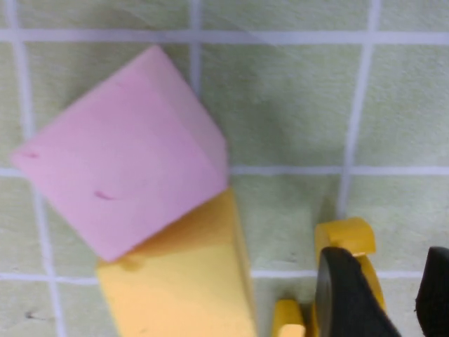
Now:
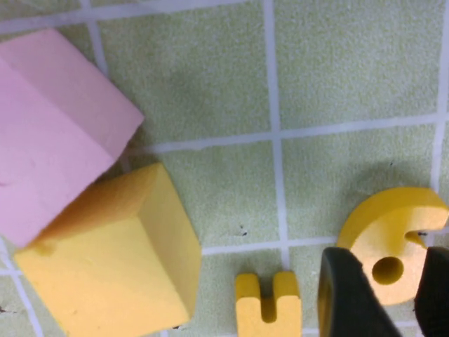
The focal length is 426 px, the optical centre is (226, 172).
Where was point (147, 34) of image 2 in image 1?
[245, 60]
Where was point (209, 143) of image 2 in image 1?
[280, 171]
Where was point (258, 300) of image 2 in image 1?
[303, 327]
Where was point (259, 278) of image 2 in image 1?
[300, 305]
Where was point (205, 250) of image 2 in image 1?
[253, 273]
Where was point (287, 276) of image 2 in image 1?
hidden
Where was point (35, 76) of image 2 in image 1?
[168, 99]
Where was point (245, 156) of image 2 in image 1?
[312, 187]
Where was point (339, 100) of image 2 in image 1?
[412, 145]
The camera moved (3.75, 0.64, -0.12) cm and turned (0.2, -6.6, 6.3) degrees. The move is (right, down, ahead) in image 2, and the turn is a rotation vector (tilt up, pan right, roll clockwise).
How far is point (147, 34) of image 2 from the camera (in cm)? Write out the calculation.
Match in image 1: (245, 60)
Lens distortion: small
With the camera's turn undone = (245, 60) rotated by (-0.2, 6.6, -6.3) degrees = (282, 56)
Disparity in x = 282 - 147 = 135 px
Pixels from centre = 282 - 226 = 56 px
Depth = (focal length * move right - pixels from centre * move ahead) / disparity = (426 * 3.75 - 56 * (-0.12)) / 135 = (1597.5 - (-6.72)) / 135 = 1604.22 / 135 = 11.9 cm
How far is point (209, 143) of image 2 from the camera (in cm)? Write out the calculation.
Match in image 1: (280, 171)
Lens distortion: small
With the camera's turn undone = (280, 171) rotated by (-0.2, 6.6, -6.3) degrees = (330, 164)
Disparity in x = 330 - 209 = 121 px
Pixels from centre = 330 - 226 = 104 px
Depth = (focal length * move right - pixels from centre * move ahead) / disparity = (426 * 3.75 - 104 * (-0.12)) / 121 = (1597.5 - (-12.48)) / 121 = 1609.98 / 121 = 13.3 cm
